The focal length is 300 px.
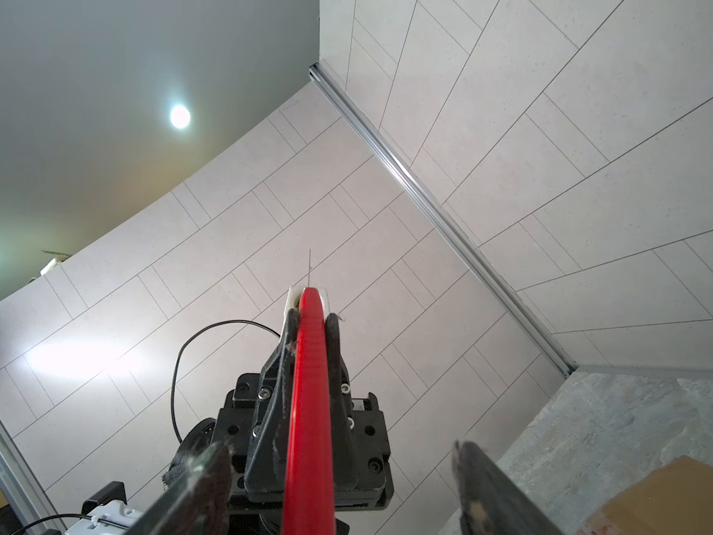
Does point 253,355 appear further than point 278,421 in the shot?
Yes

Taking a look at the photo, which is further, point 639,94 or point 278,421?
point 639,94

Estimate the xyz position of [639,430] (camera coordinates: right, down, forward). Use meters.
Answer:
(0.425, 0.231, 0.468)

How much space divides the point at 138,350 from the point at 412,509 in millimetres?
694

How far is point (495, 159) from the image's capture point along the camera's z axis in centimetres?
57.8

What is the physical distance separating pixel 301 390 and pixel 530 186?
58.6 centimetres

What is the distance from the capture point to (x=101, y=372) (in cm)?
61.8

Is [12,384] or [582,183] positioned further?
[12,384]

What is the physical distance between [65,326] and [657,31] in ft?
3.49

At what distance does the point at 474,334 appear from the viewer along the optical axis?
2.430 feet

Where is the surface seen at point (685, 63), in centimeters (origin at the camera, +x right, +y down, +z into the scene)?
(32.7, -18.9, 34.3)

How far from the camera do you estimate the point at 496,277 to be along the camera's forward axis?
29.81 inches

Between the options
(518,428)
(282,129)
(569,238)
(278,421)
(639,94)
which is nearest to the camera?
(278,421)

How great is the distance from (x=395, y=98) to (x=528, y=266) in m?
0.44

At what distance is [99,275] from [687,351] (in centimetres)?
114.7

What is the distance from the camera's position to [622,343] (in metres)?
0.59

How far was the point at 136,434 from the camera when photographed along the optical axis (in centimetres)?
59.6

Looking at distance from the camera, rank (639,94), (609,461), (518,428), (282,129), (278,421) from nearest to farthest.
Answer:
(278,421)
(639,94)
(609,461)
(518,428)
(282,129)

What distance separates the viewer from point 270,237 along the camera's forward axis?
739 mm

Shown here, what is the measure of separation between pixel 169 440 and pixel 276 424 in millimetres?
660

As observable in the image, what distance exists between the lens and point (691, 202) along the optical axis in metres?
0.40

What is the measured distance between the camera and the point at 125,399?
24.03 inches

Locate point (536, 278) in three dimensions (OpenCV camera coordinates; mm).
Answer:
(379, 26, 667)
